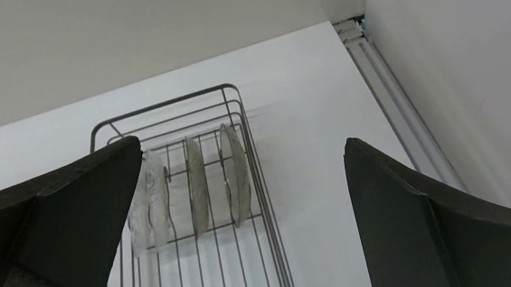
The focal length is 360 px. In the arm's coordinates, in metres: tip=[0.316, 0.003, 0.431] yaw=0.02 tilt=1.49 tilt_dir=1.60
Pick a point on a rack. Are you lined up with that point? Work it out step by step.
Rack: at (256, 247)
Spot straight below the gripper: (313, 285)
Gap right in the picture ≈ -0.080 m
Gap up in the picture ≈ 0.052 m
Picture right, in the arm's axes = (cos(yaw), sin(yaw)) = (cos(0.02), sin(0.02)) = (1.000, 0.020)
Picture up, in the arm's axes = (-sin(yaw), cos(yaw)) = (-0.020, 1.000)
Move = gap right × picture right + gap up × picture up = -0.080 × (1.000, 0.020) + 0.052 × (-0.020, 1.000) = (-0.081, 0.050) m
New position = tip + move = (0.316, 0.003) + (-0.081, 0.050) = (0.235, 0.053) m
Length of the move = √((-0.081)² + 0.050²) = 0.095 m
Lined up (within 0.02 m)? 0.095 ≥ 0.02, so no
